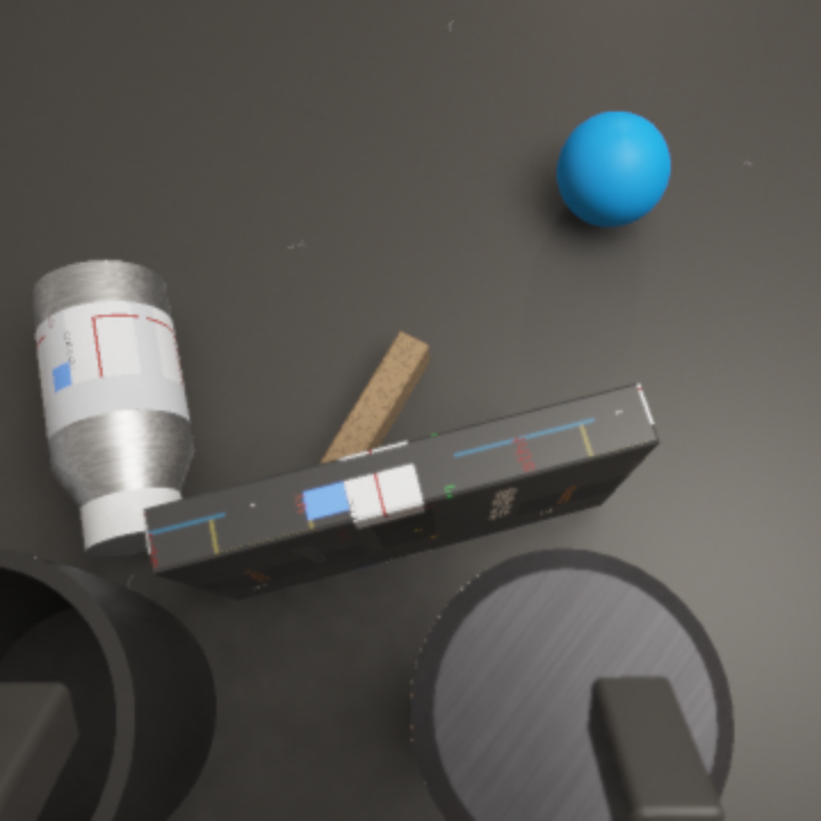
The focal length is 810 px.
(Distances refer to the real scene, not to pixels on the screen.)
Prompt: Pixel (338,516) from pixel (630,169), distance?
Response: 159 mm

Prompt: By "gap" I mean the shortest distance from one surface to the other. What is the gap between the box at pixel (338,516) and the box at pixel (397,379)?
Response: 9 mm

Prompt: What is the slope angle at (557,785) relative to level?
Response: 0°

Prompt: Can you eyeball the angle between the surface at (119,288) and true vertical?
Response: 55°

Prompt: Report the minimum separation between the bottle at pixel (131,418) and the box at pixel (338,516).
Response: 10 mm

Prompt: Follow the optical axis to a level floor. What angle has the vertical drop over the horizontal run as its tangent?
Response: 72°

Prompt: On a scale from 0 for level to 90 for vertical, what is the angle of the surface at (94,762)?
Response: 0°

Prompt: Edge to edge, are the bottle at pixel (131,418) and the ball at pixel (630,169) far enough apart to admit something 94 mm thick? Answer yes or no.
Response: yes

